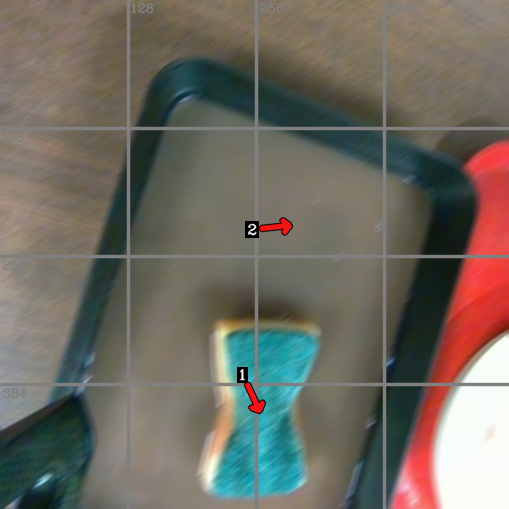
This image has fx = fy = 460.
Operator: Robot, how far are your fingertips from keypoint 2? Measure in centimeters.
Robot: About 18.6 centimetres straight-line.
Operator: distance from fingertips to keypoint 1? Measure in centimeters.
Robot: Something like 15.9 centimetres.
